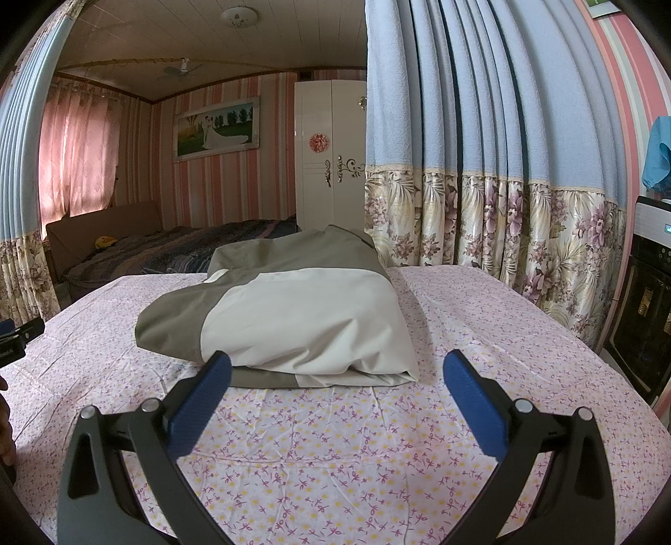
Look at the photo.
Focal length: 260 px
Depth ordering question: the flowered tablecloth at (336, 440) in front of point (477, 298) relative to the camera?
yep
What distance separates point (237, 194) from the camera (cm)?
It's roughly 313.8 cm from the lens.
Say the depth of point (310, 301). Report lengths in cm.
About 24.8 cm from the camera.
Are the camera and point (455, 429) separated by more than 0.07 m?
yep
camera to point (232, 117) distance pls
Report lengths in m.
It's 2.778 m away.
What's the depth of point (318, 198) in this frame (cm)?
Its depth is about 262.2 cm.
